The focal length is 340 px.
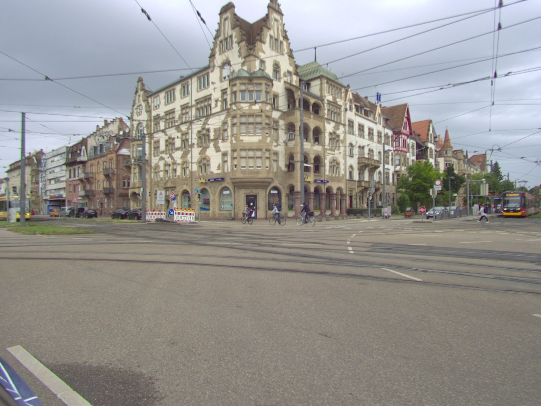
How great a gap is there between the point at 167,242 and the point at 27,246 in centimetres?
543

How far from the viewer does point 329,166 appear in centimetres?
4403

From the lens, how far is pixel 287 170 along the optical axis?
4080 centimetres

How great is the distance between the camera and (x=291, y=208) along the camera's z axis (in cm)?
4257

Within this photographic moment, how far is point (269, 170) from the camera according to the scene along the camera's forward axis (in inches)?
1461

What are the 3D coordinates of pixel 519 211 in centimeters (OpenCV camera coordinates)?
(3104, 104, 4194)

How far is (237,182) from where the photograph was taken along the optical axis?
36.5m

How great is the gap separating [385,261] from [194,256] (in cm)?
553

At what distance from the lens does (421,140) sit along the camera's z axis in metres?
77.3

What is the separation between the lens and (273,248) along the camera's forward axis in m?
12.5

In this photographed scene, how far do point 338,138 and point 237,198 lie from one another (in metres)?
17.2

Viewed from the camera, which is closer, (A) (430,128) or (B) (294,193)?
(B) (294,193)

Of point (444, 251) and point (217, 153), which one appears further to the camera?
point (217, 153)

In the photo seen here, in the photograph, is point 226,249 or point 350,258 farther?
point 226,249

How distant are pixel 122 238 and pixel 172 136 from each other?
3210 centimetres

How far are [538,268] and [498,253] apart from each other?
289 centimetres

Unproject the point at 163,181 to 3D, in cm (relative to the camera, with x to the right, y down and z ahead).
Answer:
(-1552, -304, 4901)

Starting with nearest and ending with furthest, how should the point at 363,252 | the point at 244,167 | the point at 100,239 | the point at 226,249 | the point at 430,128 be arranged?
1. the point at 363,252
2. the point at 226,249
3. the point at 100,239
4. the point at 244,167
5. the point at 430,128

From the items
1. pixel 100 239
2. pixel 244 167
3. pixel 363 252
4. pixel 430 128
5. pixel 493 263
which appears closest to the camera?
pixel 493 263

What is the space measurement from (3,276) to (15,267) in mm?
1191

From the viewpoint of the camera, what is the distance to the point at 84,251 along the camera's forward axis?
11.8 metres

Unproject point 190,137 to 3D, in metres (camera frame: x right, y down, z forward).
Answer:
(-10.39, -8.37, 44.12)

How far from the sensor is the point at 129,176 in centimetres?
5547
